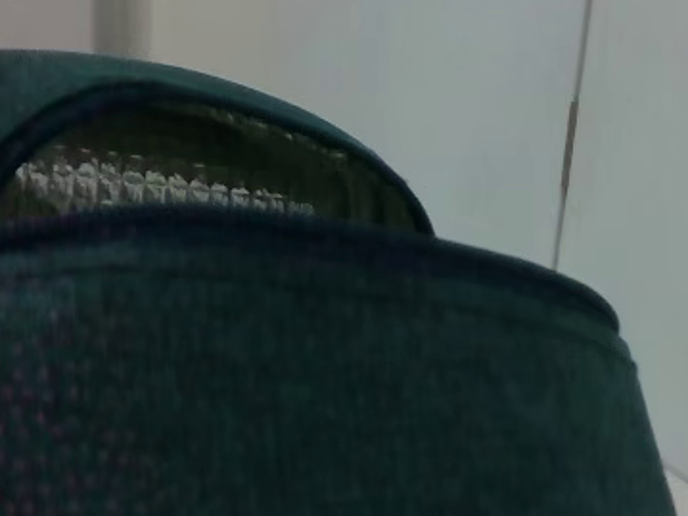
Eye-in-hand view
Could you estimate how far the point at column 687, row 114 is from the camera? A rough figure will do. I'd say 17 in.
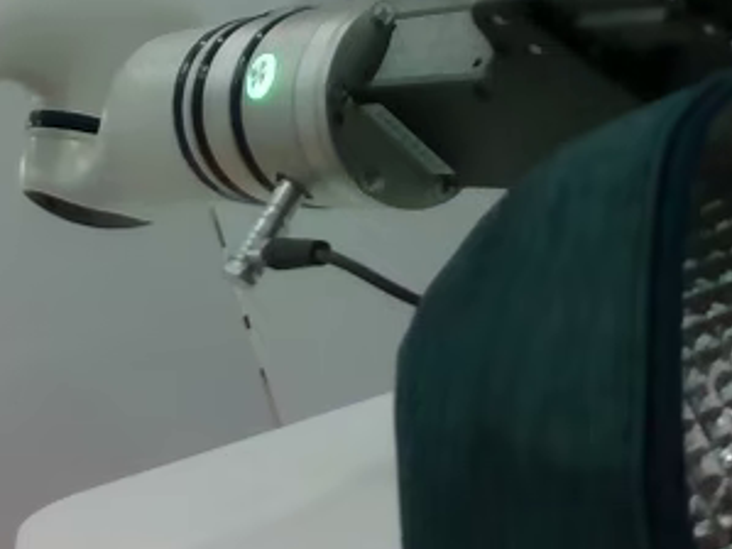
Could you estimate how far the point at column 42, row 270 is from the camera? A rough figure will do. I'd say 65 in.
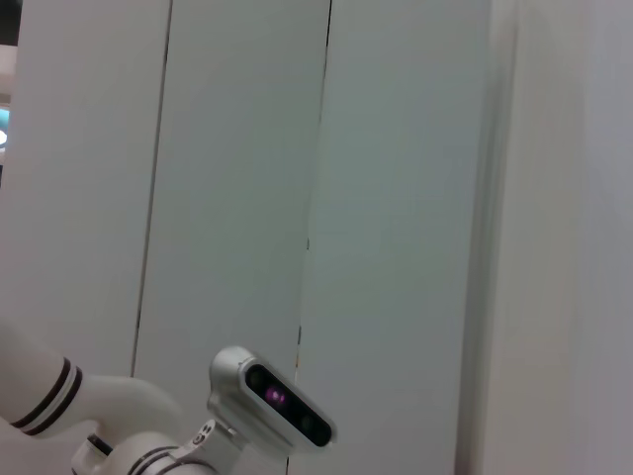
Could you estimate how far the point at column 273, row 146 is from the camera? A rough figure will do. I'd say 58 in.
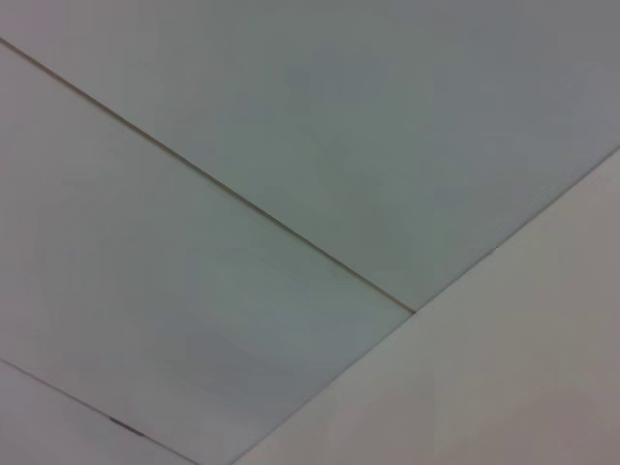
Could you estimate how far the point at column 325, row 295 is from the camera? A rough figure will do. I'd say 18 in.
